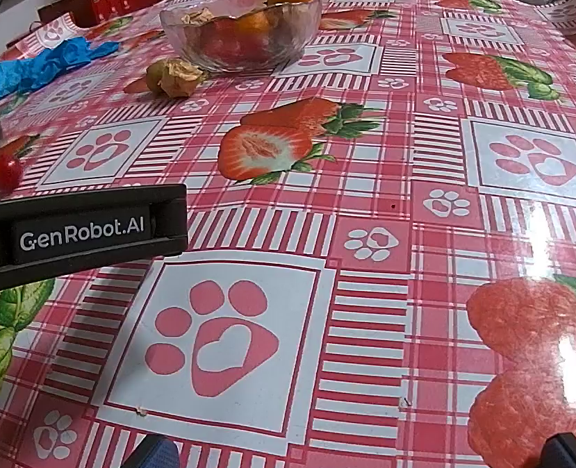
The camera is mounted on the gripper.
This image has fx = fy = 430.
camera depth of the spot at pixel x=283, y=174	0.20 metres
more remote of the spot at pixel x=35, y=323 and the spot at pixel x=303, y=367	the spot at pixel x=35, y=323
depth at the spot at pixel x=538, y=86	0.26 metres
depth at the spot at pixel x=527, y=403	0.10 metres
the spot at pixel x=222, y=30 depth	0.28 metres
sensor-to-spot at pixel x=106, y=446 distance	0.11 metres
